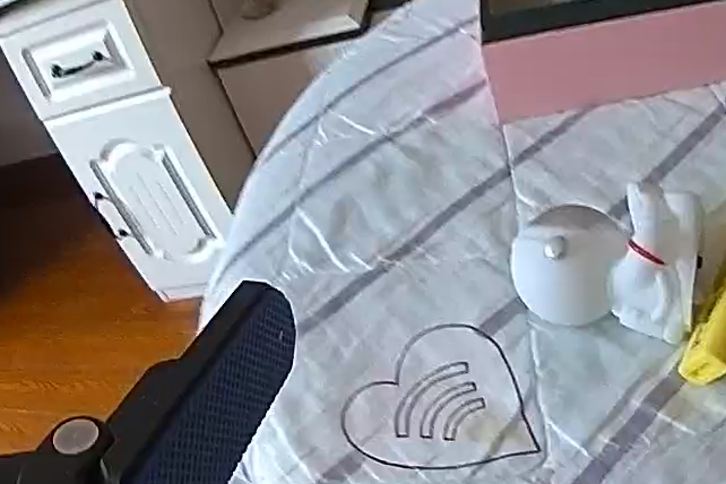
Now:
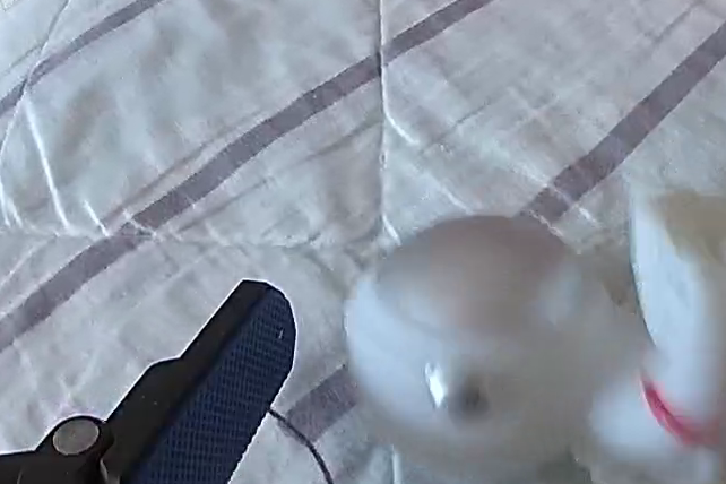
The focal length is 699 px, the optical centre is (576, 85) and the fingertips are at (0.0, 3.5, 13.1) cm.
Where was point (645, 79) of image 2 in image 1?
[657, 157]
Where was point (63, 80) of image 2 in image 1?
[322, 199]
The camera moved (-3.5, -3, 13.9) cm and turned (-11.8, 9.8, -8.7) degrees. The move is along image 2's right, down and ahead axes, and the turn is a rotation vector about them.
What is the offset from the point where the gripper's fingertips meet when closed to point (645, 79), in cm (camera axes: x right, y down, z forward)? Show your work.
Match in image 1: (657, 157)
Lens distortion: small
With the camera's turn undone = (657, 157) rotated by (11.8, -9.8, 8.7) degrees = (536, 15)
Shift in x = 536 - 645 = -109 px
Pixels from centre = 536 - 576 = -40 px
Depth = (focal length × move right - pixels from centre × move ahead) / shift = (699 × (-3.5) - (-40) × 13.9) / (-109) = (-2446.5 - (-556)) / (-109) = -1890.5 / (-109) = 17.3 cm
Right of the camera = (x - centre x) × depth / focal length = (645 - 576) × 17.3 / 699 = 1.7 cm
Down from the camera = (y - centre y) × depth / focal length = (79 - 85) × 17.3 / 699 = -0.1 cm
Offset = (right, down, depth) - fingertips = (1.7, -0.1, 17.3) - (0.0, 3.5, 13.1) = (1.7, -3.6, 4.2) cm
Would the fingertips close on that exact spot? no
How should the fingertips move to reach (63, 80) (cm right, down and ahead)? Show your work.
Match in image 1: (322, 199)
Lens distortion: too large to triangulate
Estimated depth ≈ 15.4 cm
Right of the camera ≈ -14.1 cm
Down from the camera ≈ -0.1 cm
Offset = (right, down, depth) - fingertips = (-14.1, -0.1, 15.4) - (0.0, 3.5, 13.1) = (-14.1, -3.6, 2.3) cm
Would the fingertips close on that exact spot? no
